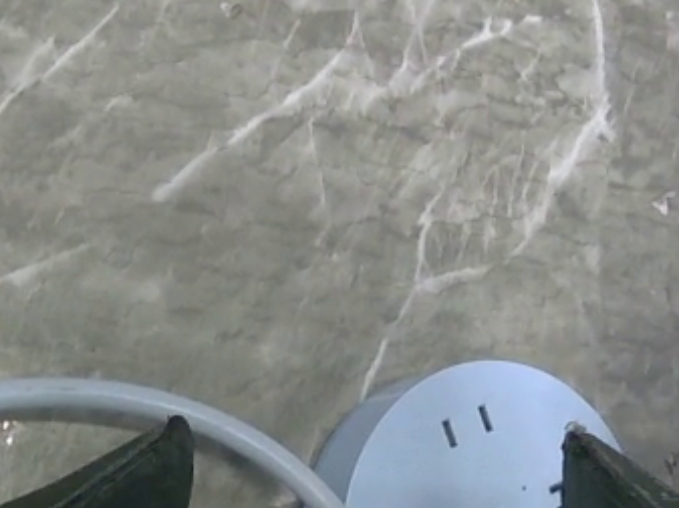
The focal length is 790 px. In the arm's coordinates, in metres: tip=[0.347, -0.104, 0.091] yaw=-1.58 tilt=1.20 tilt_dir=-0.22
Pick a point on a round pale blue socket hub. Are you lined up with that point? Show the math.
Round pale blue socket hub: pixel (442, 466)
Where the gripper would land if lowered vertically: (284, 470)
Offset right in the picture ≈ 0.045 m
Offset up in the picture ≈ 0.004 m
Picture right, in the arm's axes = (cos(yaw), sin(yaw)) = (cos(-1.58), sin(-1.58)) = (-0.009, -1.000)
Picture up, in the arm's axes = (-sin(yaw), cos(yaw)) = (1.000, -0.009)
Move = offset right × picture right + offset up × picture up = 0.045 × (-0.009, -1.000) + 0.004 × (1.000, -0.009) = (0.004, -0.045) m
New position = tip + move = (0.347, -0.104) + (0.004, -0.045) = (0.351, -0.149) m
Distance to move = √(0.004² + (-0.045)²) = 0.045 m
Lined up (within 0.02 m)? 0.045 ≥ 0.02, so no
